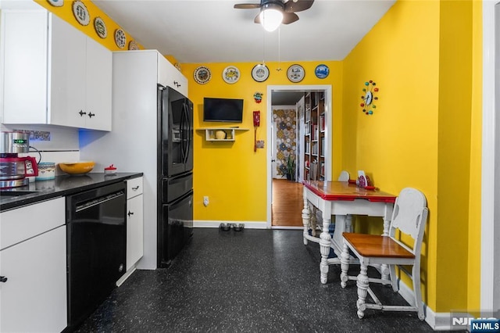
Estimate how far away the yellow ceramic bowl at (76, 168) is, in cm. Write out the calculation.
Edges: (58, 167), (94, 165)
True span ≈ 30.4 cm
Apparent span = sqrt((94 - 58)^2 + (167 - 165)^2) = 36 px
Focal length ≈ 250 px
Depth = focal length * true span / apparent span = 250 * 30.4 / 36 = 211.1 cm
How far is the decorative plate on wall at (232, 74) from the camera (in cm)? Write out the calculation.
Edges: (221, 74), (240, 74)
True span ≈ 27.6 cm
Apparent span = 240 - 221 = 19 px
Depth = focal length * true span / apparent span = 250 * 27.6 / 19 = 363.2 cm
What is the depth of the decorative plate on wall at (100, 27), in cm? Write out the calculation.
Edges: (96, 16), (104, 38)
True span ≈ 22.0 cm
Apparent span = sqrt((104 - 96)^2 + (38 - 16)^2) = 23 px
Depth = focal length * true span / apparent span = 250 * 22.0 / 23 = 239.1 cm
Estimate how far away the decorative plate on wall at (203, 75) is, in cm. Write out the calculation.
Edges: (202, 65), (202, 84)
True span ≈ 28.2 cm
Apparent span = 84 - 65 = 19 px
Depth = focal length * true span / apparent span = 250 * 28.2 / 19 = 371.1 cm
